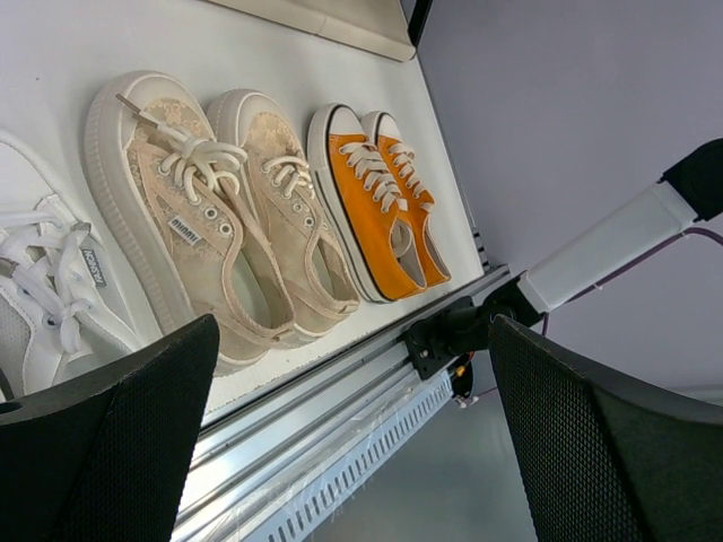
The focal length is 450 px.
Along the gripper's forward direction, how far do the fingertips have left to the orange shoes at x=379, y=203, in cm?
30.5 centimeters
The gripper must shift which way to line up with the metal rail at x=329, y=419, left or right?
Left
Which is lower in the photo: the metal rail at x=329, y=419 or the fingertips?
The metal rail at x=329, y=419
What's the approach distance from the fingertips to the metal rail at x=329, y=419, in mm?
94 millimeters
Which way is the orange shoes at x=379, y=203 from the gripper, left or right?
Right
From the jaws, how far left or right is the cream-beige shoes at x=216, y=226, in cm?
10.0 centimeters to the left
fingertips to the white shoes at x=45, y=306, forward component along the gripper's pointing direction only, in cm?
5.3 centimeters
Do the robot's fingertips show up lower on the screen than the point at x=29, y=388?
No
